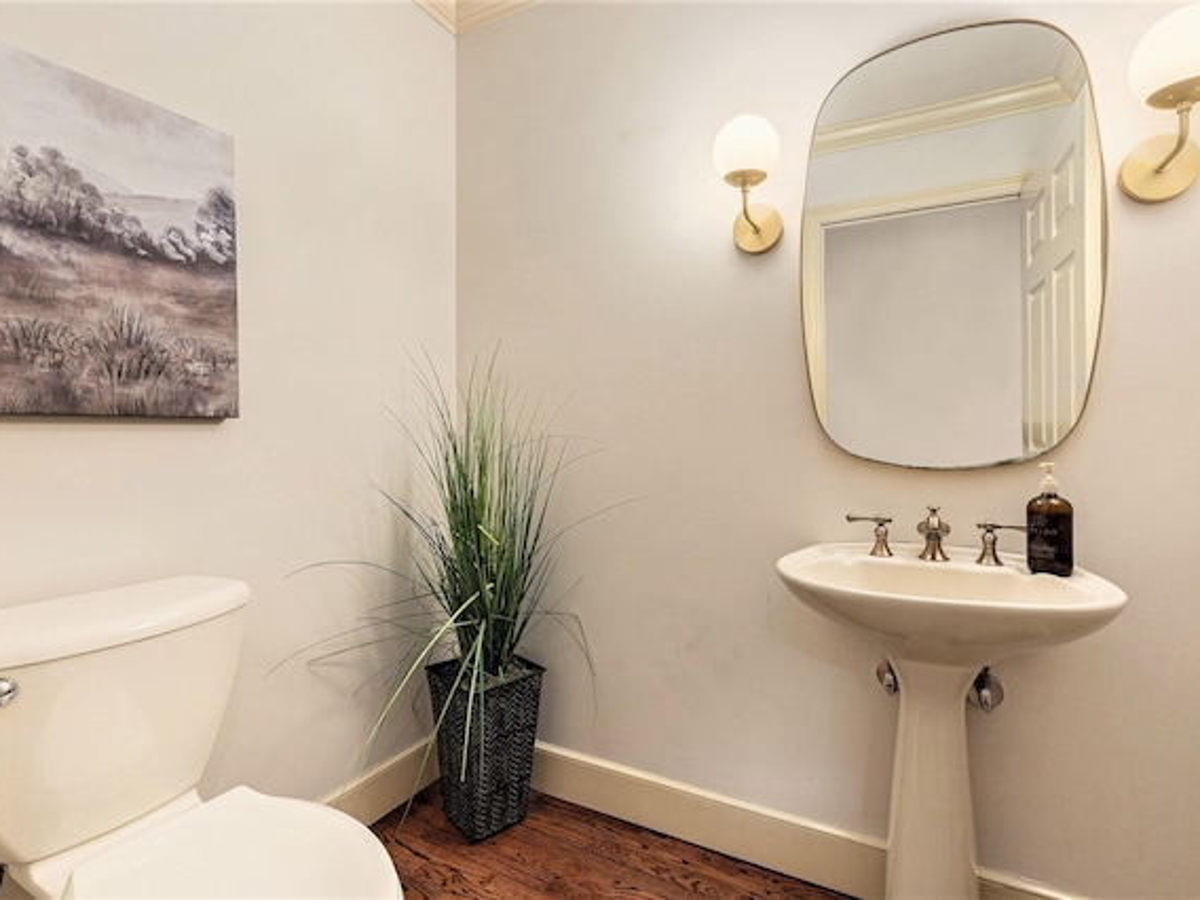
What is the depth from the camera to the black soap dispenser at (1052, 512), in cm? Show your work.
Edges: (1048, 462), (1050, 575)
Actual size parallel to the image plane ≈ 20.9 cm
Size in the image = sqrt((1050 - 1048)^2 + (575 - 462)^2) = 113 px
Focal length ≈ 660 px
Distance = focal length * actual size / size in the image = 660 * 20.9 / 113 = 122.1 cm
